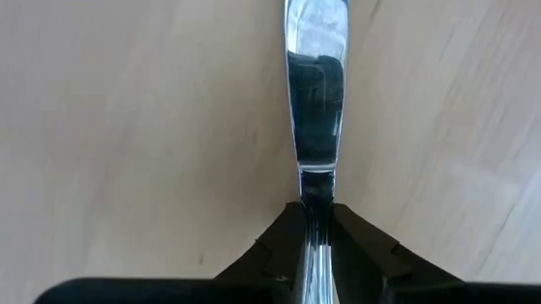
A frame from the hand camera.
Find the distance between the knife at <316, 102> and the camera.
A: 9.9 centimeters
B: 19.0 centimeters
=> A
Find the distance between the spot at pixel <427, 54> and the camera.
A: 21.1 centimeters
B: 10.6 centimeters
=> B
Estimate, in the real 3D scene, the distance from the knife at <316, 102> to the spot at pixel <489, 174>.
A: 7.4 centimeters
B: 3.7 centimeters
C: 14.9 centimeters
=> A
Is the spot at pixel <340, 96> at less than 6.4 centimeters from the camera?
A: Yes
B: No
=> B
What's the distance to the spot at pixel <489, 174> from the camera position?
A: 17.4 centimeters
B: 11.5 centimeters
=> B
Give the depth of the spot at pixel <459, 223> relative to the camera.
A: 4.5 centimeters
B: 11.7 centimeters
C: 19.0 centimeters
D: 7.3 centimeters
=> B
